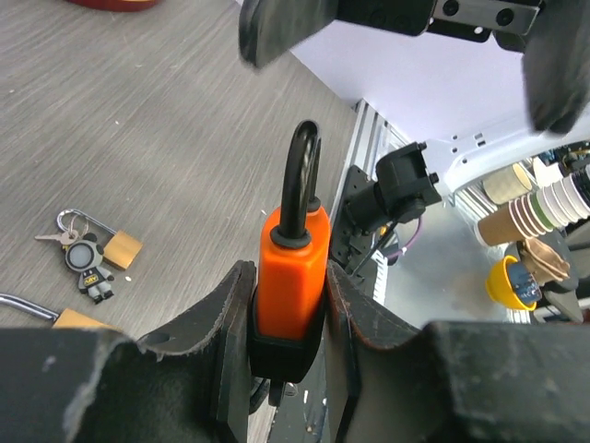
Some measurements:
Which one is less deep in the scene, point [113, 169] or point [242, 223]?

point [113, 169]

Am I right that point [343, 42] is closer to the camera than point [298, 423], or not?

nope

What's farther from the viewpoint: point [159, 53] or point [548, 280]?

point [548, 280]

Estimate how far from the lens point [510, 88] is.

around 674 millimetres

how far away is point [298, 423] from point [113, 169]

around 320 millimetres

Find the distance between point [510, 88] and point [242, 223].

around 583 millimetres

